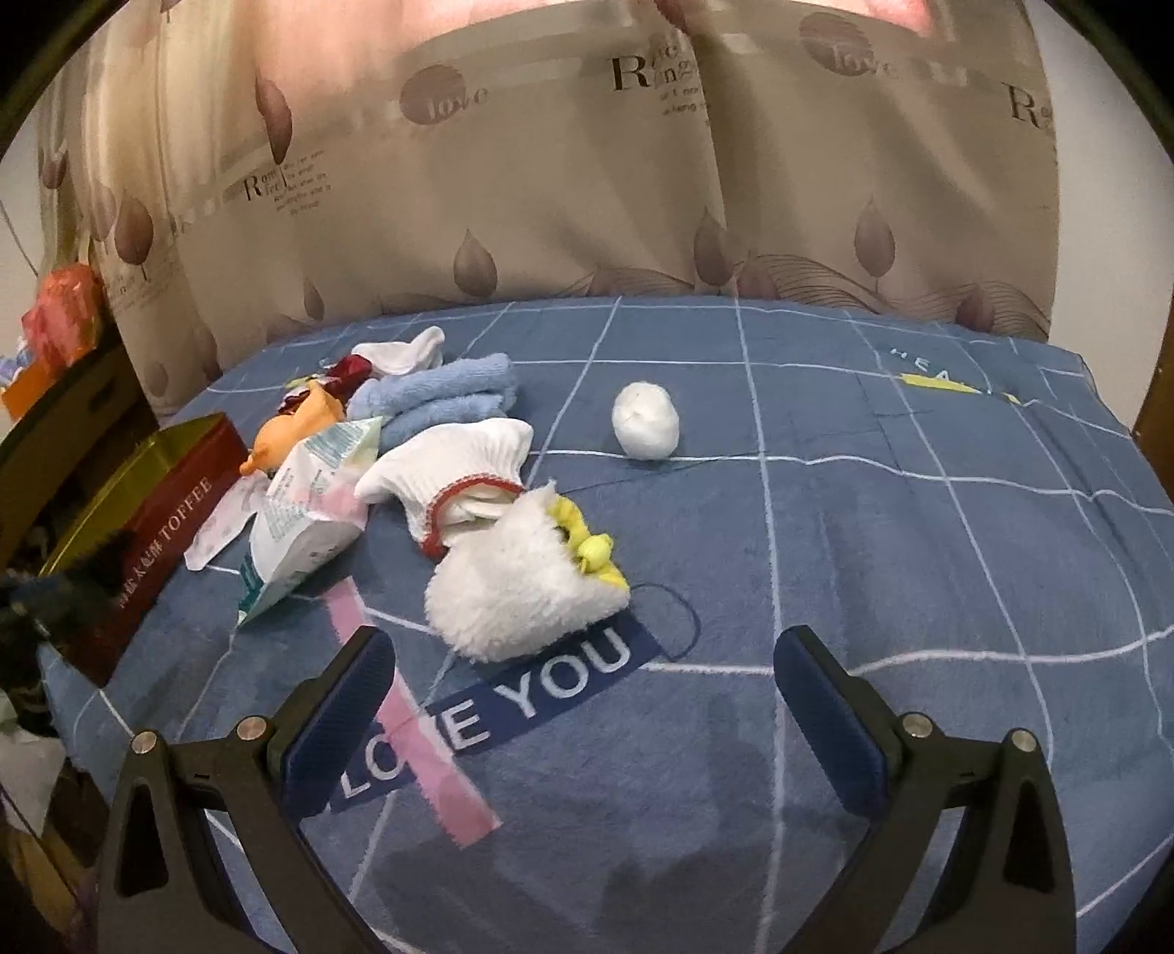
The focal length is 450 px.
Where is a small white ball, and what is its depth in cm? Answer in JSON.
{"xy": [646, 422], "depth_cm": 22.4}
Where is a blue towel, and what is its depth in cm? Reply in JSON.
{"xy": [439, 392], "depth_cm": 26.5}
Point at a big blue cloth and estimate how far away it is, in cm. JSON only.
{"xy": [880, 557], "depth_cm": 17.2}
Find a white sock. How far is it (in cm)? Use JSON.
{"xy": [456, 461], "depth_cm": 20.2}
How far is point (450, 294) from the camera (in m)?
0.49
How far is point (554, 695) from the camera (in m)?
0.15
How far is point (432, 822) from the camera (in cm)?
11.5
